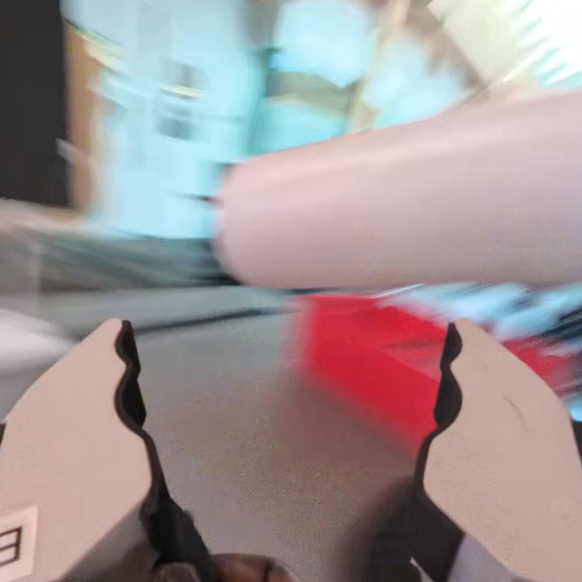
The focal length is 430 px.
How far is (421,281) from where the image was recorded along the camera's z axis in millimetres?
178

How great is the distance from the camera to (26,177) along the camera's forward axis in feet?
1.623

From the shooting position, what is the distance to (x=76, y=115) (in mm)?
541

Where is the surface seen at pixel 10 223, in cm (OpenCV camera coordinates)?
(-30.3, -6.8, 47.6)

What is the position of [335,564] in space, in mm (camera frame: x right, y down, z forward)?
(32, 197, 282)

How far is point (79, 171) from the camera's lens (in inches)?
21.28

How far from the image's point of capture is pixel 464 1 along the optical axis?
468.1cm

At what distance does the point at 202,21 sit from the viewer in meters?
5.334

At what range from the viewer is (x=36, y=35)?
0.511 m

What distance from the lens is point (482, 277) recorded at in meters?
0.164

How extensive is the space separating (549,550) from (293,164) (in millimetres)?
161

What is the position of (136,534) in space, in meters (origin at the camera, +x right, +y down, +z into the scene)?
(-0.024, 0.038, 0.062)

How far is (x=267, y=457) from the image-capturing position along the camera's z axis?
390 millimetres

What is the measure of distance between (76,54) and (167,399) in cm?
41.7
